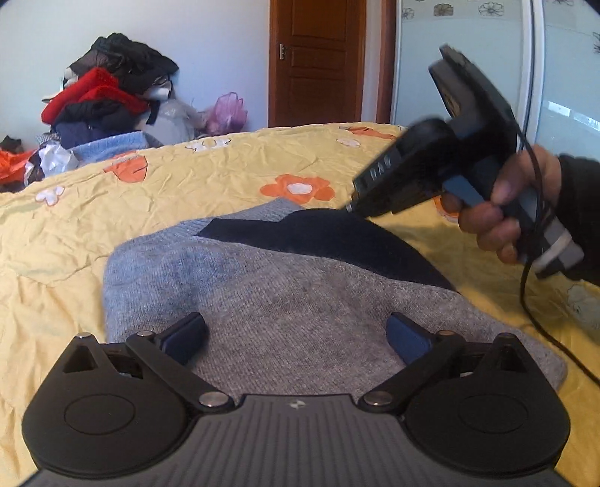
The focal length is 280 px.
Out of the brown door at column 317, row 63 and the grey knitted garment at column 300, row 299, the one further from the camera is the brown door.
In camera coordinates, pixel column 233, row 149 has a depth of 49.7 centimetres.
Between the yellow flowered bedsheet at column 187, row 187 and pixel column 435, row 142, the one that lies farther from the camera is the yellow flowered bedsheet at column 187, row 187.
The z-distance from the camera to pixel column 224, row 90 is 197.4 centimetres.
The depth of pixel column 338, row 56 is 207.5 centimetres.
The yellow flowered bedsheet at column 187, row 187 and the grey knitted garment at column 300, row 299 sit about 29.7 centimetres from each other.
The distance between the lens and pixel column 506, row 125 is 11.4 centimetres.
